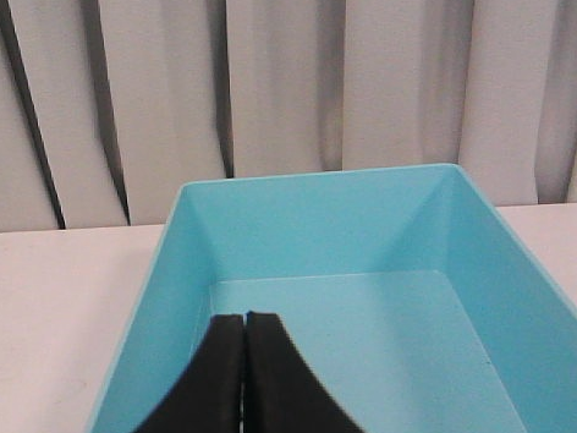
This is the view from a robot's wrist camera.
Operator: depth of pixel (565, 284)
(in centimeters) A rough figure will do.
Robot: 54 cm
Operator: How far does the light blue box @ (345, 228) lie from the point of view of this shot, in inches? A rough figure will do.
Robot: 22 in
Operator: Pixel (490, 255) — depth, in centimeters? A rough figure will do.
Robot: 44 cm
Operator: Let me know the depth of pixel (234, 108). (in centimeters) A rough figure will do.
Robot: 63 cm
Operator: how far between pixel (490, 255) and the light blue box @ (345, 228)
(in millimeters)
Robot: 143 mm
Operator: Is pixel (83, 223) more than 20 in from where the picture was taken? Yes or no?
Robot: Yes
